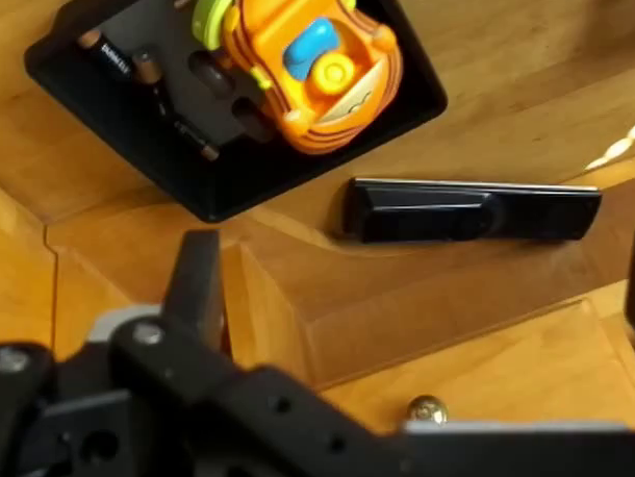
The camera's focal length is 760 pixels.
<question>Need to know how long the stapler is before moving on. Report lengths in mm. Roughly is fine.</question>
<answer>195 mm</answer>
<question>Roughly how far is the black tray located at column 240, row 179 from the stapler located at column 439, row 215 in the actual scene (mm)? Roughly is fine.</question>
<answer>160 mm</answer>
